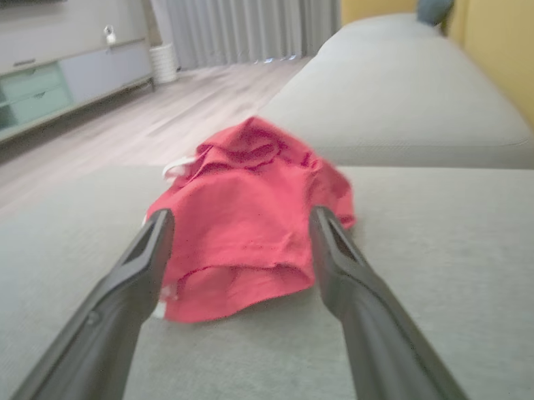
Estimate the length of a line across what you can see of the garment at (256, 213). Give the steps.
Actual size ≈ 17.1 cm
Edges: (172, 320), (309, 147)
Size in pixels = √((309 − 172)² + (320 − 147)²) = 221 px
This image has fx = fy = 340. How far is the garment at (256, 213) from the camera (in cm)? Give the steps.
Depth = focal length × actual size ÷ size in pixels = 340 × 17.1 ÷ 221 = 26.3 cm
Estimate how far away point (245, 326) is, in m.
0.24
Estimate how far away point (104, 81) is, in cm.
265.3
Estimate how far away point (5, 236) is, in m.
0.44
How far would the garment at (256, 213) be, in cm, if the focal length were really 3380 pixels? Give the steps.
Depth = focal length × actual size ÷ size in pixels = 3380 × 17.1 ÷ 221 = 261.5 cm
